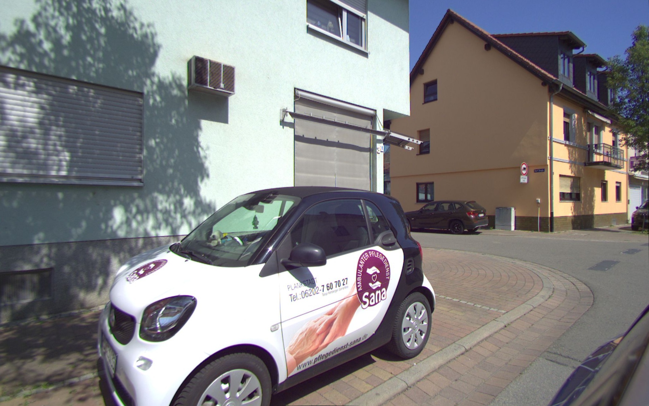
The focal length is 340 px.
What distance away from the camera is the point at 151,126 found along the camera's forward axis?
16.1ft

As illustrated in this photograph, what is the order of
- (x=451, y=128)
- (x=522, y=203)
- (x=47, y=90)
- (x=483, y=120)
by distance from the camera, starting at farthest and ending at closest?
(x=451, y=128), (x=483, y=120), (x=522, y=203), (x=47, y=90)

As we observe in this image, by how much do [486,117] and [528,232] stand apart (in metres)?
6.11

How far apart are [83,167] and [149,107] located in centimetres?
119

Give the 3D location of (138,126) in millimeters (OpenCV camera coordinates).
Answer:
(-2607, -1009, 4820)

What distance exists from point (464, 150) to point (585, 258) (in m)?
11.0

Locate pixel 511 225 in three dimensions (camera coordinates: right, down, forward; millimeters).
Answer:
(9220, 1194, 16121)

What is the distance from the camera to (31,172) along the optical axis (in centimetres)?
412

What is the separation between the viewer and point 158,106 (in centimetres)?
499

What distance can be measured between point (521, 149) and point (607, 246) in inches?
276

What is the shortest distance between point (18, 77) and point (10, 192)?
1317 mm

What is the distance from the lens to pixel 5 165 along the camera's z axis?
391 cm

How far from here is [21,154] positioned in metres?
4.01

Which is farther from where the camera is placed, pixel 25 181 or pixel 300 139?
pixel 300 139

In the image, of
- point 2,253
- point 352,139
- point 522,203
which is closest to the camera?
point 2,253

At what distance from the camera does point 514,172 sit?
1634 centimetres

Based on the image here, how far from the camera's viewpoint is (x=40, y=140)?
4125mm

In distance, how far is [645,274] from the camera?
6.43 m

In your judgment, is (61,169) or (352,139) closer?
(61,169)

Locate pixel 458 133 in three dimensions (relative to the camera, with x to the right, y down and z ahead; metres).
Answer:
(7.67, -3.50, 18.68)

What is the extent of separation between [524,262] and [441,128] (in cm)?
1316

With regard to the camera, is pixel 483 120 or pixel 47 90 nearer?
pixel 47 90

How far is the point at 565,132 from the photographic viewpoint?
16096 millimetres
